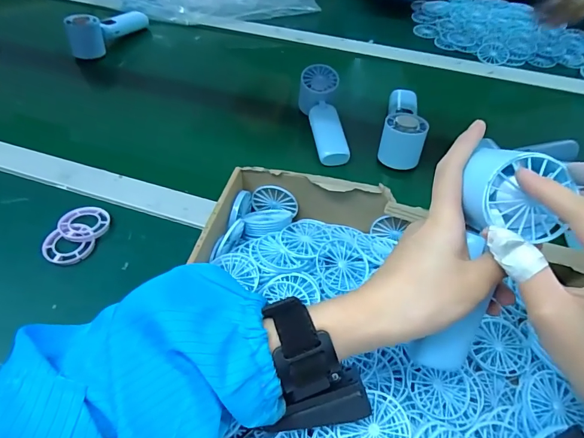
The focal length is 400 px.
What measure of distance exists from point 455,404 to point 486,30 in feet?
2.280

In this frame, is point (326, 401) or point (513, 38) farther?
point (513, 38)

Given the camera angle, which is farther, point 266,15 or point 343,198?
point 266,15

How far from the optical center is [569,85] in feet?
2.190

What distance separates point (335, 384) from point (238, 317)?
0.081 m

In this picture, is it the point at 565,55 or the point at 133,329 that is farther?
the point at 565,55

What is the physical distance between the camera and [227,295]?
0.246 m

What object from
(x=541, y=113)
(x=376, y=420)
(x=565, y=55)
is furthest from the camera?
(x=541, y=113)

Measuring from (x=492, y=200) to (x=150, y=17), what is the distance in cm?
75.2

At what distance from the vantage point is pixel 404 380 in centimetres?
32.2

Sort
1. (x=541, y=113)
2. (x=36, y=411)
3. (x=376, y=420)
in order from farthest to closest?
(x=541, y=113) > (x=376, y=420) > (x=36, y=411)

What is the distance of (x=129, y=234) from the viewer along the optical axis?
0.455 metres

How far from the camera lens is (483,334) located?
0.361 m

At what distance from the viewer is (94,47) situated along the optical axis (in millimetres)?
702

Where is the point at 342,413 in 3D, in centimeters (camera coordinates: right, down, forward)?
(3.3, 12.5, 25.9)

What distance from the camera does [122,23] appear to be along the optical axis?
733 mm

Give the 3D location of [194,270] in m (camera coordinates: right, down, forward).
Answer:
(-0.061, 0.033, 0.253)

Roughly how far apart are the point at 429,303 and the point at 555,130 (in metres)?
1.002

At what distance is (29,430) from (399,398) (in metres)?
0.246

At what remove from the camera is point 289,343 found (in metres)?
0.230

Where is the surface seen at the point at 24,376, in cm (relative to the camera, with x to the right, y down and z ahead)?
(-13.7, 8.1, 20.7)

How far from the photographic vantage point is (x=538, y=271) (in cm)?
21.8

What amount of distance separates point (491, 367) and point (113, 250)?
0.389 meters
